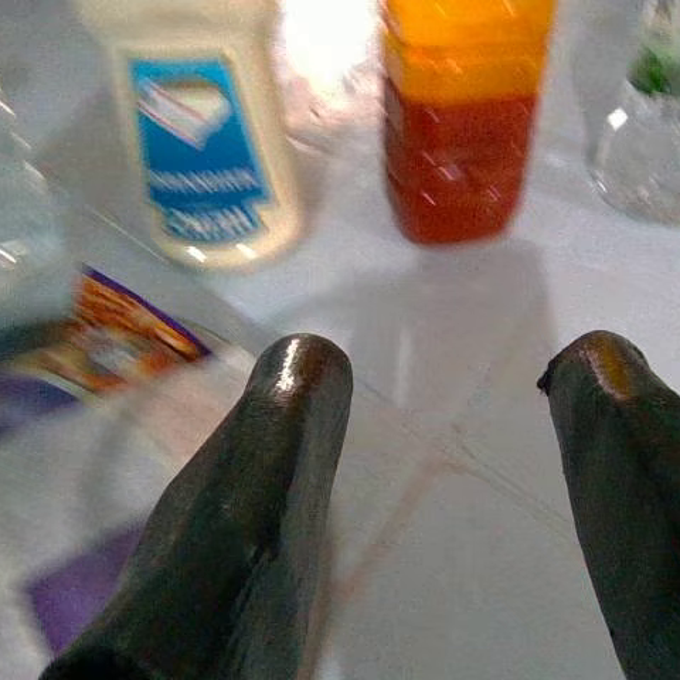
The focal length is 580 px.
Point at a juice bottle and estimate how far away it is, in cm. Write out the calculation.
Pixel: (463, 122)
Edges: (383, 122), (534, 122)
Apparent size = 534 − 383 = 151 px
Real size ≈ 5.7 cm
Distance = focal length × real size ÷ apparent size = 580 × 5.7 ÷ 151 = 21.9 cm
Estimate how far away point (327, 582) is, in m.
0.138
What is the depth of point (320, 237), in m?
0.235
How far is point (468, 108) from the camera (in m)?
0.200
